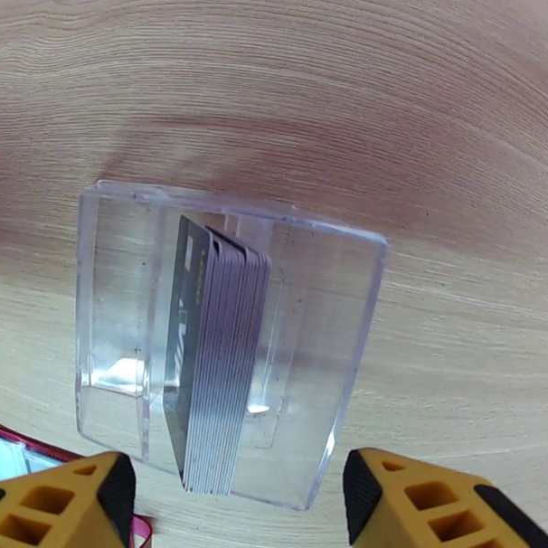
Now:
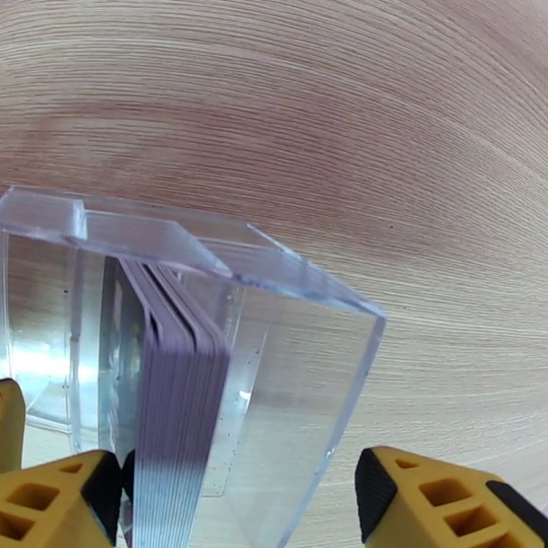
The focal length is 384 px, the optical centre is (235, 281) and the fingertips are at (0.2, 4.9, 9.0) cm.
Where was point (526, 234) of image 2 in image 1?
[547, 224]
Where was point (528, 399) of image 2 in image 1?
out of view
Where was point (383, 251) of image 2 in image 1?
[422, 234]
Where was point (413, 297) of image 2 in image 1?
[450, 275]
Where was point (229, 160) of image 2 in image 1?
[296, 158]
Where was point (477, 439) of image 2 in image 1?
[516, 423]
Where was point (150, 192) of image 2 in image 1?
[234, 182]
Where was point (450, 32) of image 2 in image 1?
[466, 51]
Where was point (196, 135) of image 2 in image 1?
[270, 138]
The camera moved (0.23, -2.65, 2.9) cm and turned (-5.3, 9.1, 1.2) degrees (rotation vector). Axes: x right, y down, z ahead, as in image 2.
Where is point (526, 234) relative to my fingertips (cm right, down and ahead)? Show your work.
Match in image 1: (547, 224)
Lens distortion: too large to triangulate
Estimated depth ≈ 13.8 cm
Right of the camera ≈ 13.9 cm
Down from the camera ≈ -2.2 cm
Offset = (right, down, depth) - fingertips = (13.9, -2.2, 13.8) - (0.2, 4.9, 9.0) = (13.7, -7.1, 4.8) cm
Between the fingers? no
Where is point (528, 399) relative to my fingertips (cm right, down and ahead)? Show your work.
Match in image 1: out of view, so can't triangulate
Estimated depth ≈ 17.3 cm
Right of the camera ≈ 18.4 cm
Down from the camera ≈ 7.4 cm
Offset = (right, down, depth) - fingertips = (18.4, 7.4, 17.3) - (0.2, 4.9, 9.0) = (18.2, 2.5, 8.3) cm
Between the fingers? no
